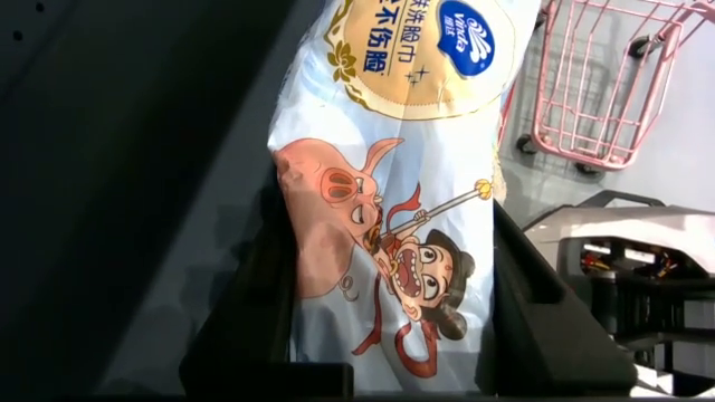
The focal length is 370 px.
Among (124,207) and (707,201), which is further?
(707,201)

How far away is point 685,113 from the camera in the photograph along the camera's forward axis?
3.732ft

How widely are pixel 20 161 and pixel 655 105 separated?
57.85 inches

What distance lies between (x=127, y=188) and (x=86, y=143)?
1.80 inches

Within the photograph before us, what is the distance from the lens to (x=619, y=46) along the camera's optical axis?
1.173m

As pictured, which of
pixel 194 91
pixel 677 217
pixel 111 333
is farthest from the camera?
pixel 677 217

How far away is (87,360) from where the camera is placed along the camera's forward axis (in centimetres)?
20.0

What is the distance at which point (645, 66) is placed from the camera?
114.2 centimetres

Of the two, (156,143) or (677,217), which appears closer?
(156,143)

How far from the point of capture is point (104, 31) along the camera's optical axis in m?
0.265

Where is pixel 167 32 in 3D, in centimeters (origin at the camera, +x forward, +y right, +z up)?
(26.5, -13.5, 12.7)

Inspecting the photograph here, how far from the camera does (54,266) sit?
0.216m

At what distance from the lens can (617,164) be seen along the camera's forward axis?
40.13 inches

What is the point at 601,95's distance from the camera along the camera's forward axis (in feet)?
3.705

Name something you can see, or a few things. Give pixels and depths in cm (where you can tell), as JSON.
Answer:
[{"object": "pink cart", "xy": [603, 78], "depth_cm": 114.2}, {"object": "pack", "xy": [391, 134]}]

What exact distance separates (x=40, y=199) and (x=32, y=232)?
0.022 m

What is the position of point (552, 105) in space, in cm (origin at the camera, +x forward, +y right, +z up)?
(112.5, 61.6, 31.8)

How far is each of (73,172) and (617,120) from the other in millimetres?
1307
